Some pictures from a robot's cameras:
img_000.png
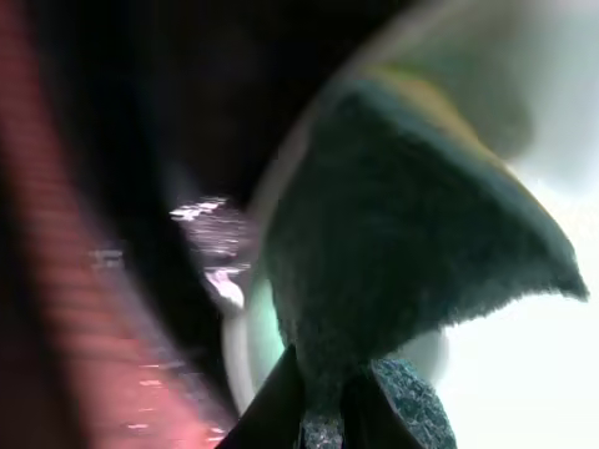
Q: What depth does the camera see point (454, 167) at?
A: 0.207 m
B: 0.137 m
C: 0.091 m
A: C
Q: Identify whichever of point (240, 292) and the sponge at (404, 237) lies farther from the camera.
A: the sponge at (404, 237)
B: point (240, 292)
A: B
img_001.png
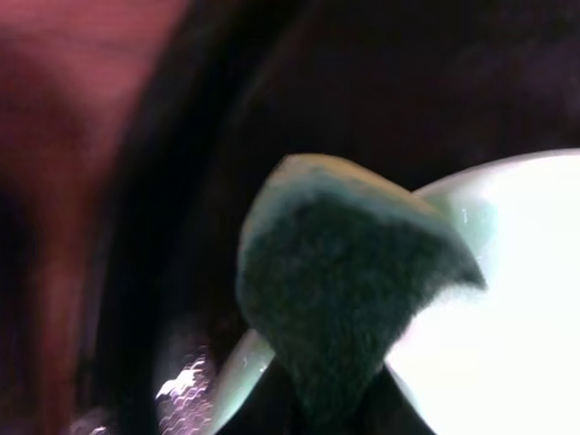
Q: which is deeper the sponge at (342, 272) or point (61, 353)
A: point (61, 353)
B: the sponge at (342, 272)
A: A
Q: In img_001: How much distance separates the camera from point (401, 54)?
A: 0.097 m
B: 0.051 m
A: A
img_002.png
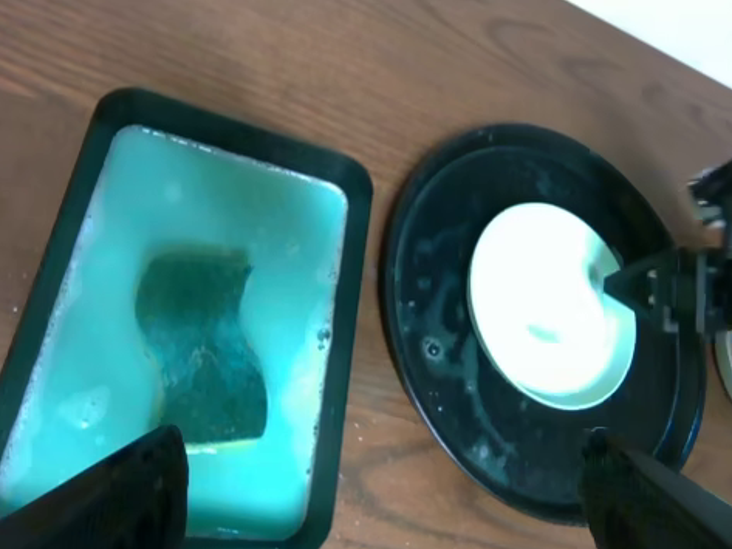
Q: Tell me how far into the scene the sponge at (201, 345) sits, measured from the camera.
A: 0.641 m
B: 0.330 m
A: B
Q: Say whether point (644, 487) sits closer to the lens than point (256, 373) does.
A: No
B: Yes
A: B
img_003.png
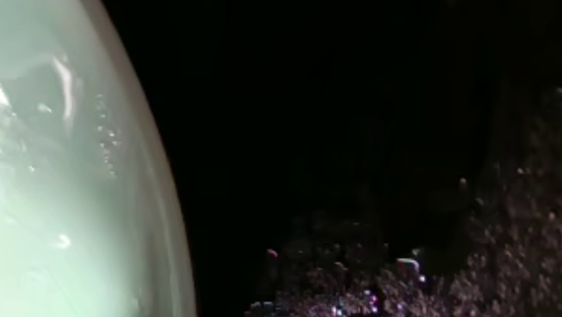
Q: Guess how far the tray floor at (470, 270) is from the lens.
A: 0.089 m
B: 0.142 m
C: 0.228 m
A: A
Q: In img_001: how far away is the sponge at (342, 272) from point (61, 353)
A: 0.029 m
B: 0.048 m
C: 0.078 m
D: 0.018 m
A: C
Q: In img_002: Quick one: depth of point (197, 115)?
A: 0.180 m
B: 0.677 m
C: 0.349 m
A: C
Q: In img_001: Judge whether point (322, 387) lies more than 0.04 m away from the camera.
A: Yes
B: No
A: A
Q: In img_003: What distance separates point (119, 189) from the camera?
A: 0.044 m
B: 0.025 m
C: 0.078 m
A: C
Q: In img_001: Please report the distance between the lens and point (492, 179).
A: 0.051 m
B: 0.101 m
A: B
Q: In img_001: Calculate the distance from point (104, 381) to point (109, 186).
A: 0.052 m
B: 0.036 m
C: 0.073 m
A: A
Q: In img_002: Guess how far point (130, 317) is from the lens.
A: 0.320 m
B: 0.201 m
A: A
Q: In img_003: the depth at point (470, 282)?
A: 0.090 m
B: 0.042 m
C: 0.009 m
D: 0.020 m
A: A
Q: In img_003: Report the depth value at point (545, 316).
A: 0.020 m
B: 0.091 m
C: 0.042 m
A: B
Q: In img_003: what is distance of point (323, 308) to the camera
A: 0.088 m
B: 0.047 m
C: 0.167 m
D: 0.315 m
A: A
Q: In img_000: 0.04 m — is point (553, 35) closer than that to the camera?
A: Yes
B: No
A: B
